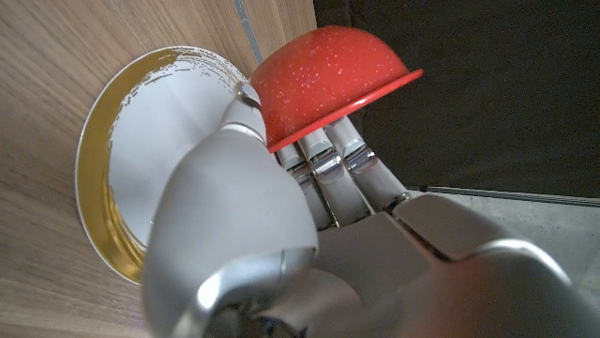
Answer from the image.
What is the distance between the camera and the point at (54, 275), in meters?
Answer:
0.159m
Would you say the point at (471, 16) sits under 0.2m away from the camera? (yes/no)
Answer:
no
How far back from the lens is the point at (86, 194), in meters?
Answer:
0.163m
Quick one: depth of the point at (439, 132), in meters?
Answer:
0.638m
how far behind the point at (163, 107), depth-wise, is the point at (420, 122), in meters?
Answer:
0.426m
